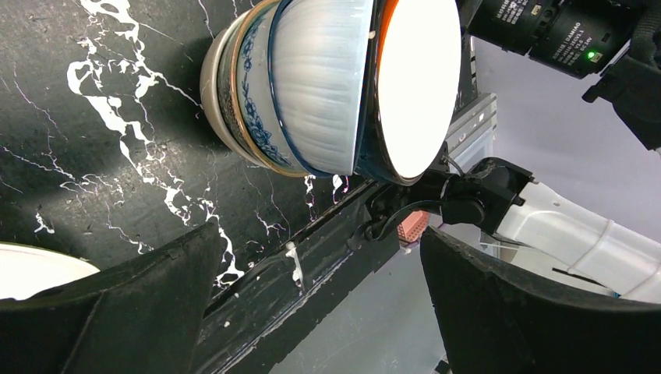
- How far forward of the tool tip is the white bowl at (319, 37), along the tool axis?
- 77 millimeters.
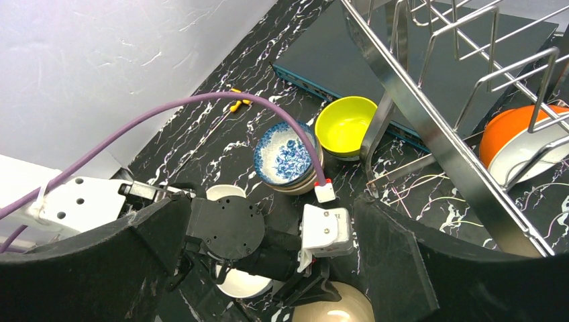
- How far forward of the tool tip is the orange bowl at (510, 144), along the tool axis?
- 157 millimeters.
